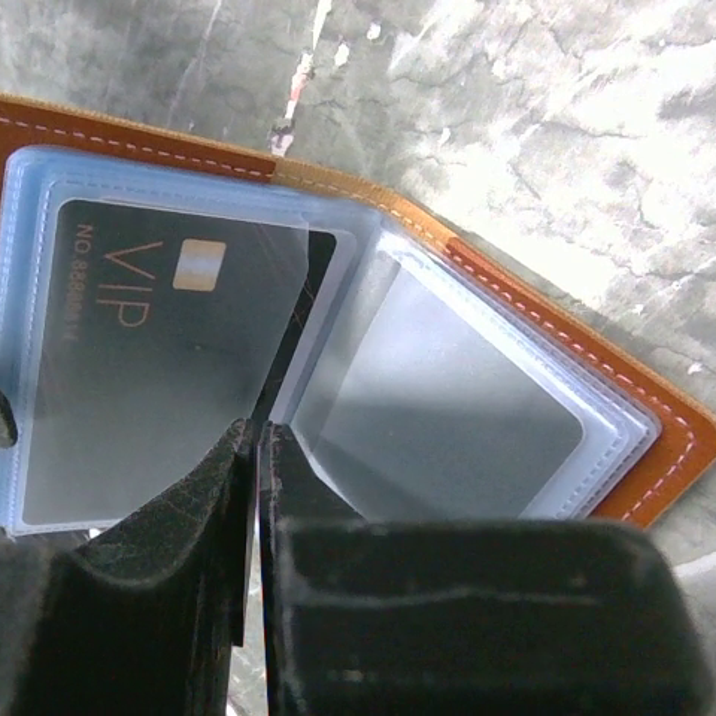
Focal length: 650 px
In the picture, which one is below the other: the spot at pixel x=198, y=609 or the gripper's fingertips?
The spot at pixel x=198, y=609
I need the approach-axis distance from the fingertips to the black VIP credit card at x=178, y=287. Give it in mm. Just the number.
10
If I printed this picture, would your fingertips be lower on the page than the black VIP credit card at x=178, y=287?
Yes
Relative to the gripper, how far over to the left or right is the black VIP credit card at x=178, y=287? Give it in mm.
left by 15
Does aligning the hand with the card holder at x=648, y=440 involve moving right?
Yes
